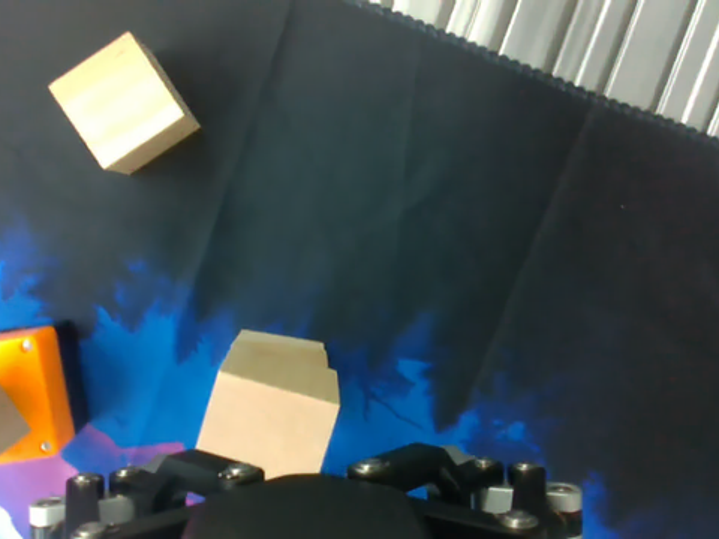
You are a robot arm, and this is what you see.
[request] What's the camera depth reading for the spot at pixel (638,56), in meters? Leave out the unit.
[reply] 0.485
[request] Find the distance between the spot at pixel (379,318) and the camera. Report lengths in meters. Leave out the unit.
[reply] 0.491
[request] Range to the spot at pixel (285,460), in meters? Leave out the unit.
[reply] 0.314
[request] How far off is the spot at pixel (96,285) from whoever took this picture, in meters? Leave out the unit.
[reply] 0.476
[request] What's the length of the vector from the spot at pixel (683,412) to the spot at pixel (583,183), in meters? Leave out the unit.
[reply] 0.183
[request] What's the 3D distance the spot at pixel (379,318) to the spot at pixel (285,460), in meters? Leave out the unit.
[reply] 0.191
[request] What's the camera depth reading for the spot at pixel (235,228), in meters? Leave out the unit.
[reply] 0.478
[request] Distance from camera to the spot at pixel (683,412): does it exceed 0.3 m?
[reply] yes
